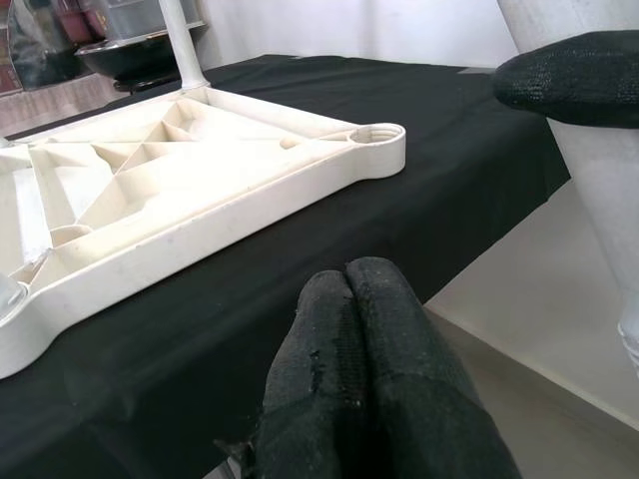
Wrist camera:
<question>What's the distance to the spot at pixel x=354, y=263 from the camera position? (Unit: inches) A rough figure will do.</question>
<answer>Roughly 4 inches</answer>
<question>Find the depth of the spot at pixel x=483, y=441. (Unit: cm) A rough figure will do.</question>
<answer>Roughly 6 centimetres</answer>
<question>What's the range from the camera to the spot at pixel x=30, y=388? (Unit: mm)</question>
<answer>Roughly 243 millimetres</answer>
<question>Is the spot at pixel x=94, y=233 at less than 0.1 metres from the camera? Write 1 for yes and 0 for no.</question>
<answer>0</answer>
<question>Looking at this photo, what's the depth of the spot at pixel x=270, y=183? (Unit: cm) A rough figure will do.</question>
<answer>Roughly 33 centimetres</answer>
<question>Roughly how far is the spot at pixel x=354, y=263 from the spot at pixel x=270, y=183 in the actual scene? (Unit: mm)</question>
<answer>Roughly 251 millimetres</answer>
